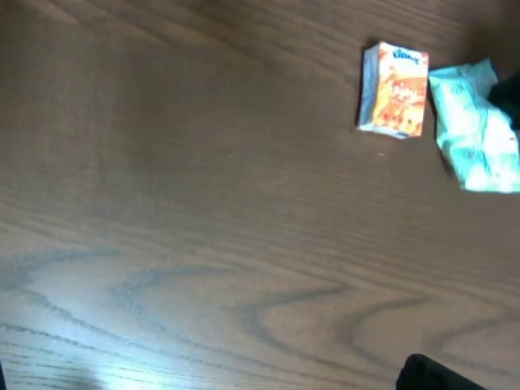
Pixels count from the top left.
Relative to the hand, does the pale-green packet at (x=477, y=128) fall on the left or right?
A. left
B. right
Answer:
B
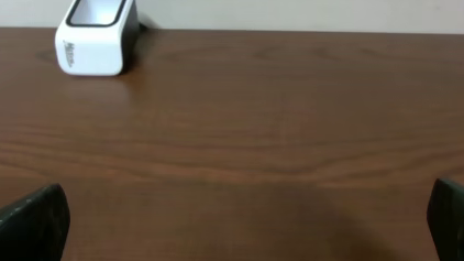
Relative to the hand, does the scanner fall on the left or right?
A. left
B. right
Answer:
A
